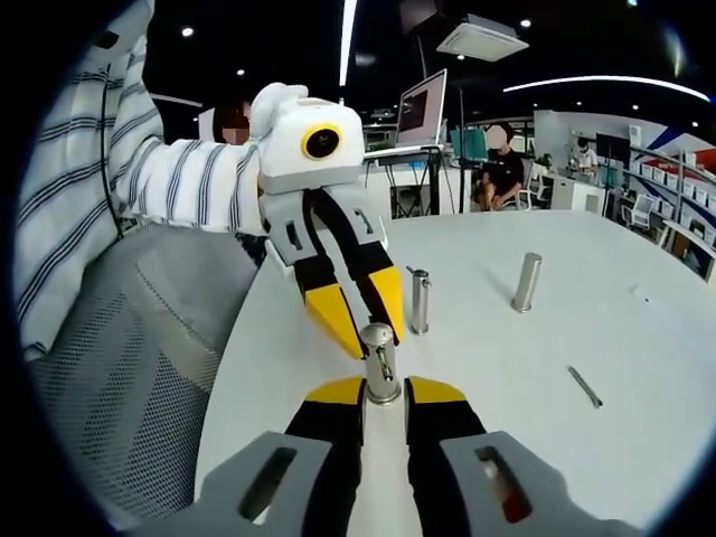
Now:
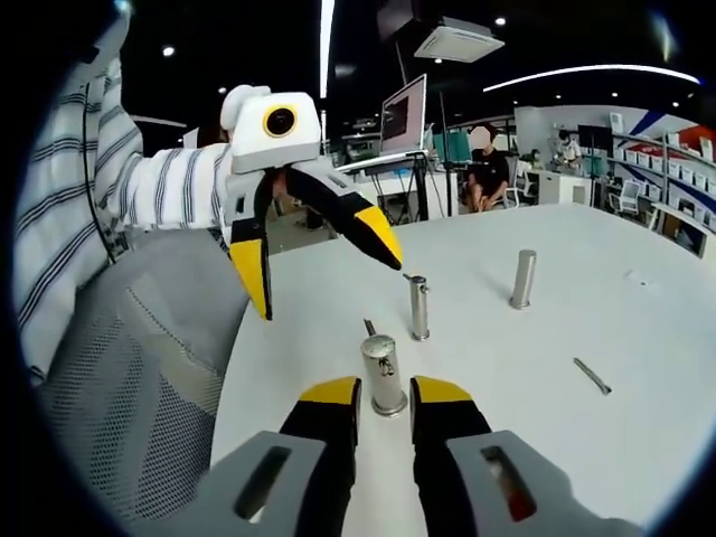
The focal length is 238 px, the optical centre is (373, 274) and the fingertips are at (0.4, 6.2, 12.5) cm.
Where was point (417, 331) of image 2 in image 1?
[416, 325]
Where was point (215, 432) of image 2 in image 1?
[208, 408]
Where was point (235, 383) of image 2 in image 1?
[232, 362]
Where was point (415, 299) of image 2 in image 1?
[417, 292]
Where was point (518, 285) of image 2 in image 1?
[521, 288]
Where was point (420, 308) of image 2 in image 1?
[420, 302]
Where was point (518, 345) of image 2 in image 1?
[515, 348]
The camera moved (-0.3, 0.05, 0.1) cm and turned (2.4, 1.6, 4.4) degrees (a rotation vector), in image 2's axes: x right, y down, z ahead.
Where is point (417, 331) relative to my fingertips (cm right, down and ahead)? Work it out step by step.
In image 1: (416, 325)
Lens distortion: small
Corrected for the turn = (416, 325) rotated by (-2.4, -1.6, -4.4) degrees = (414, 332)
Shift in x = 414 - 417 = -3 px, too small to triangulate
Depth ≈ 21.3 cm
Right of the camera ≈ 4.1 cm
Down from the camera ≈ 5.3 cm
From the fingertips = (right, down, depth) - fingertips = (4.1, 5.3, 21.3) - (0.4, 6.2, 12.5) = (3.7, -0.9, 8.8) cm
Would the fingertips close on that exact spot? no
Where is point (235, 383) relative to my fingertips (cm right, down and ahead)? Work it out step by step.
In image 1: (232, 362)
Lens distortion: too large to triangulate
Depth ≈ 18.5 cm
Right of the camera ≈ -13.5 cm
Down from the camera ≈ 10.6 cm
From the fingertips = (right, down, depth) - fingertips = (-13.5, 10.6, 18.5) - (0.4, 6.2, 12.5) = (-13.9, 4.4, 6.0) cm
Would the fingertips close on that exact spot? no
